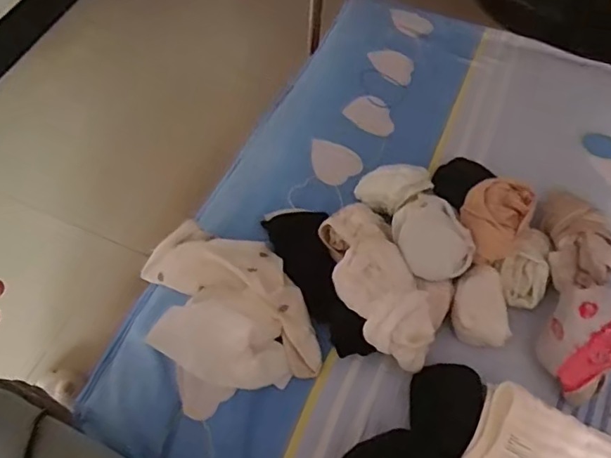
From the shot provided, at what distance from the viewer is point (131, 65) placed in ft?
4.64

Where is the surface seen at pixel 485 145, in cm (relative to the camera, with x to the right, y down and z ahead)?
(21.7, -10.2, 66.4)

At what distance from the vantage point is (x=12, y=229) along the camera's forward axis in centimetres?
135.1

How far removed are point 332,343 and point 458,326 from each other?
0.12 metres

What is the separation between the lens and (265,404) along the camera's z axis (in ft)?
1.60

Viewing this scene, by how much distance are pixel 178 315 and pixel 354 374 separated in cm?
17.3

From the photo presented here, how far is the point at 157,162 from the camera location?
5.116 ft

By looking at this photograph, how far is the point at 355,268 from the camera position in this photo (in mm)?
497

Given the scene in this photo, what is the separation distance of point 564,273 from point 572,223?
5.4 cm

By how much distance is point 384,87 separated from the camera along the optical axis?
68.9cm

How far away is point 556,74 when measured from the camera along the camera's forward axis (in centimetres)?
73.0

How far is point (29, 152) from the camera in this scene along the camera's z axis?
1301 mm

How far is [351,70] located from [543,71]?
26.1 cm

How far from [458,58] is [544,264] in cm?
32.7

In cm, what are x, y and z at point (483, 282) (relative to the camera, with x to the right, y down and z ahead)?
(16.6, 5.0, 51.4)

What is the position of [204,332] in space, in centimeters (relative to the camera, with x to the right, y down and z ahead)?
(-8.7, 8.9, 45.9)

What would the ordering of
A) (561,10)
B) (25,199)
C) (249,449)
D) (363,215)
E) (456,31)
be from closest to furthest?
1. (249,449)
2. (363,215)
3. (456,31)
4. (25,199)
5. (561,10)

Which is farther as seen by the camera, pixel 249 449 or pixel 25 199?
pixel 25 199

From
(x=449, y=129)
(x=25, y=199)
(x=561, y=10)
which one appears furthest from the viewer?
(x=561, y=10)

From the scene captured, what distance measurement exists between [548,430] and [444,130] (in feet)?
1.19

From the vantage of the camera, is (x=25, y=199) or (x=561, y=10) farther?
(x=561, y=10)

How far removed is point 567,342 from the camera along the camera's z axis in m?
0.49
